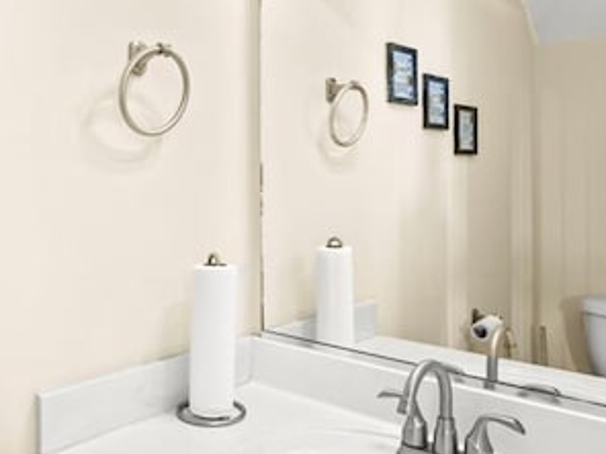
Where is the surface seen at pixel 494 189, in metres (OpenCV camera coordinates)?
(0.33, -0.07, 1.20)

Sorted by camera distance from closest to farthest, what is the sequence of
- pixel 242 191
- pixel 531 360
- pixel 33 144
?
pixel 33 144
pixel 531 360
pixel 242 191

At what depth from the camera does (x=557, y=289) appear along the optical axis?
115cm

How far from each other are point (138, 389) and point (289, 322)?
0.39 meters

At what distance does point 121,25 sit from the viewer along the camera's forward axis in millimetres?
1126

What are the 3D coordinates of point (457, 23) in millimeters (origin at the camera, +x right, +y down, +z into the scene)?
(280, -385, 1219)

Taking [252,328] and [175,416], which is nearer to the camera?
[175,416]

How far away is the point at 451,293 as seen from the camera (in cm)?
126

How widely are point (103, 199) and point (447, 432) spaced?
0.70 meters

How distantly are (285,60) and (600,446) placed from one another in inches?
36.6

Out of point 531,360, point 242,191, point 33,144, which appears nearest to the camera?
point 33,144

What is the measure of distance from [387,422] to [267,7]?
921mm

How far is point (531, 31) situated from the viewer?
114 centimetres

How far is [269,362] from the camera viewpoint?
1.42 meters

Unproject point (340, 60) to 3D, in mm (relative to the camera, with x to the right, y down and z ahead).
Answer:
(75, -365, 1373)

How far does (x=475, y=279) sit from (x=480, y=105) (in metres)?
0.32

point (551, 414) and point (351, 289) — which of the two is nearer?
point (551, 414)

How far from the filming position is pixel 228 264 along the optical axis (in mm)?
1317

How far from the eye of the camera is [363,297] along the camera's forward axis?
1.36m

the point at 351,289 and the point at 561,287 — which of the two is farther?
the point at 351,289

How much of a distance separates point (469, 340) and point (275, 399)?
41cm

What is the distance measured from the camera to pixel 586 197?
1107 millimetres

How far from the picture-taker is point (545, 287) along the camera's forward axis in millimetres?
1161
